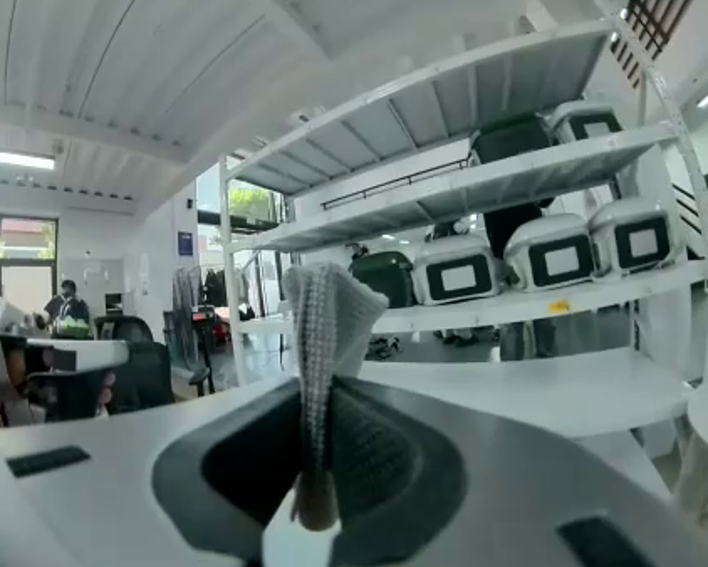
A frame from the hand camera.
Query: What distance is pixel (x=282, y=176) from the camera at?
1) 100.7 in
2) 17.2 in
3) 31.0 in
4) 55.8 in
Result: 4)
Query: Would you say pixel (x=205, y=203) is behind pixel (x=462, y=269), depth-wise, from the camera's view?
1) No
2) Yes
Result: 2)
Query: Estimate how far from the lens pixel (x=536, y=371) is.
1) 67.3 in
2) 42.4 in
Result: 2)
